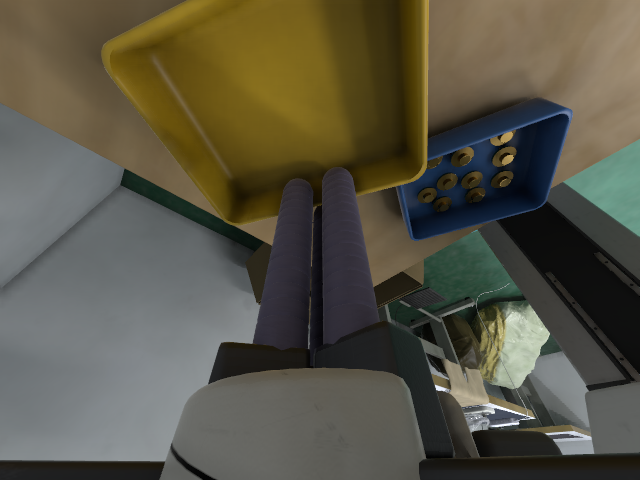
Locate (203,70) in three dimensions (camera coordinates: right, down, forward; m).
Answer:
(-0.052, -0.076, 0.104)

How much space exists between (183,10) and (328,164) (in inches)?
3.30

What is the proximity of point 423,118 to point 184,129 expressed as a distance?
10.9 centimetres

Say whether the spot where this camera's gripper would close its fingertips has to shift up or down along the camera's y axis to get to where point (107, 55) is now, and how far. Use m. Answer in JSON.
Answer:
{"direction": "up", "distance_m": 0.033}

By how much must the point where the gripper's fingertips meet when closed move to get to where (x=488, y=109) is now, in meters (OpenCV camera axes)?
(0.123, -0.066, 0.033)

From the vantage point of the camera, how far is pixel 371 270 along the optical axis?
30.7 centimetres

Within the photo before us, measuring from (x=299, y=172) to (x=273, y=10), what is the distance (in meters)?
0.069

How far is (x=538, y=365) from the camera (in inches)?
106.58

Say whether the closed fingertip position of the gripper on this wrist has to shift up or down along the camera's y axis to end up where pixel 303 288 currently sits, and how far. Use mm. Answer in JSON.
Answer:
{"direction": "down", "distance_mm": 46}

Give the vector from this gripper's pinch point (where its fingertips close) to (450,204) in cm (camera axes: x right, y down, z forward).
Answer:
(12.4, -0.4, 8.5)

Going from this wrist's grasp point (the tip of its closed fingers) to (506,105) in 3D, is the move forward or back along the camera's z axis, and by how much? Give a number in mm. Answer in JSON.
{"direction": "forward", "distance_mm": 31}

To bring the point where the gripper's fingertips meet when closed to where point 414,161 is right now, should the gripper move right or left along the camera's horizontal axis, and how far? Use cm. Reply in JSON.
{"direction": "right", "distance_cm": 4.6}

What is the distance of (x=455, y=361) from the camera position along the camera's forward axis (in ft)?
5.531

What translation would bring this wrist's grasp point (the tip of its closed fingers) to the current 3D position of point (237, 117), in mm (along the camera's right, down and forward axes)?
(-43, -33, -20)

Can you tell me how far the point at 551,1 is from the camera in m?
0.132

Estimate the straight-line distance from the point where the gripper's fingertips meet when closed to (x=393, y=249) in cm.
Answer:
17.0

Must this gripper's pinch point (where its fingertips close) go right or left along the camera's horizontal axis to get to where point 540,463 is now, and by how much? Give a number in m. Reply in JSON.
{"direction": "right", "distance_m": 0.023}

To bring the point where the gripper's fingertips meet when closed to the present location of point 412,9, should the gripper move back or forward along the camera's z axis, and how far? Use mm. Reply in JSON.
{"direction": "back", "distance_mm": 61}

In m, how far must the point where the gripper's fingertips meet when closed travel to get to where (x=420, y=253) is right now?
0.195

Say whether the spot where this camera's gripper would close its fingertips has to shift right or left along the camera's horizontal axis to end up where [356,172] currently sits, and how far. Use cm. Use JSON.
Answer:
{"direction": "right", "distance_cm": 2.0}
